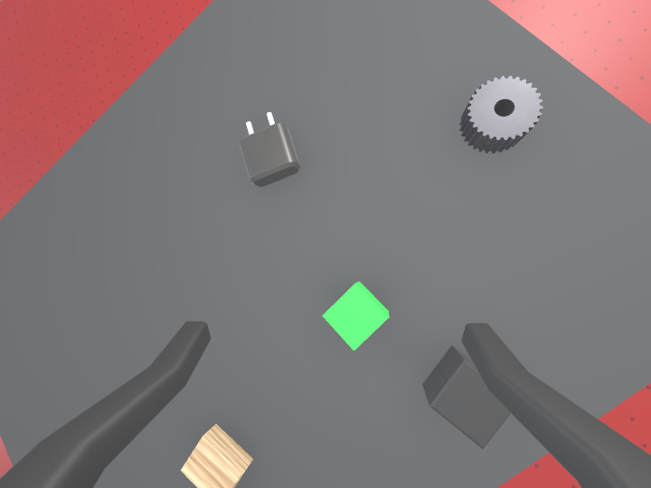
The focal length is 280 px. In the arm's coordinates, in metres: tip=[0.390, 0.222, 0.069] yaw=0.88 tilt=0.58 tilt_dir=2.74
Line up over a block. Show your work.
Block: at (356, 315)
Where the gripper would land: (352, 310)
Offset right in the image ≈ 0.004 m
Offset up in the image ≈ -0.003 m
Image right, in the arm's axes = (cos(yaw), sin(yaw)) = (cos(0.88), sin(0.88)) = (0.637, 0.771)
Image up, in the arm's axes = (-sin(yaw), cos(yaw)) = (-0.771, 0.637)
Move = offset right · image right + offset up · image up = 0.004 · (0.637, 0.771) + (-0.003) · (-0.771, 0.637) = (0.005, 0.001) m
Target = tip + move = (0.390, 0.222) + (0.005, 0.001) = (0.395, 0.223) m
Distance to move = √(0.005² + 0.001²) = 0.005 m
Lined up before the move (within 0.02 m)? 0.005 < 0.02, so yes
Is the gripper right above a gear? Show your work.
Gear: at (504, 102)
Where the gripper would land: (352, 310)
Offset right in the image ≈ 0.100 m
Offset up in the image ≈ 0.136 m
Image right, in the arm's axes = (cos(yaw), sin(yaw)) = (cos(0.88), sin(0.88)) = (0.637, 0.771)
Image up, in the arm's axes = (-sin(yaw), cos(yaw)) = (-0.771, 0.637)
Move = offset right · image right + offset up · image up = 0.100 · (0.637, 0.771) + 0.136 · (-0.771, 0.637) = (-0.041, 0.164) m
Target = tip + move = (0.390, 0.222) + (-0.041, 0.164) = (0.349, 0.386) m
Distance to move = √((-0.041)² + 0.164²) = 0.169 m
Lined up (within 0.02 m)? 0.169 ≥ 0.02, so no
